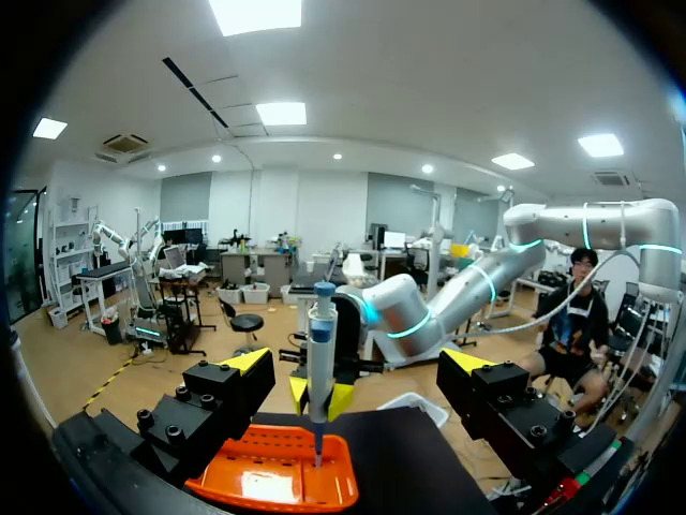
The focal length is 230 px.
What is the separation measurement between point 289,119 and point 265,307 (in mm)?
2621

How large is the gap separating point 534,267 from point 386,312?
0.396 m

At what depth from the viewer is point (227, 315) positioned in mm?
1555

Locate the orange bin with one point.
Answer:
[241, 485]

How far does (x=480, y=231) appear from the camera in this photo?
5574mm

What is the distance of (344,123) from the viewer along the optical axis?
2.657m

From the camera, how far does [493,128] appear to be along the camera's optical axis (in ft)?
6.753

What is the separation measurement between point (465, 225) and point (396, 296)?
5946mm

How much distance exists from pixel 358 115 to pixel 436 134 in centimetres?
115.6

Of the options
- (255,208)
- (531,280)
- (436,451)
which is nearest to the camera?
(436,451)

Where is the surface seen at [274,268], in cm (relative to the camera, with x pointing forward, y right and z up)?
(345.8, -124.6, -0.6)

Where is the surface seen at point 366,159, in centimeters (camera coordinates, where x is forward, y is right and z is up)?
(393.3, 22.9, 204.7)

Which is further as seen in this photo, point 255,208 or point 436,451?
point 255,208

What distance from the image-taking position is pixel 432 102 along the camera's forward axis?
1.875 meters

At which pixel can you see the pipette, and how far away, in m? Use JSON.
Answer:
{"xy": [323, 343], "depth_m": 0.176}

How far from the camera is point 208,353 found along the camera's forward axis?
5.755 ft

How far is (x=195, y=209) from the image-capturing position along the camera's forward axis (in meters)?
4.386

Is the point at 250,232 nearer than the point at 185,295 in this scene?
No

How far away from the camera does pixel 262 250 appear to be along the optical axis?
12.167ft
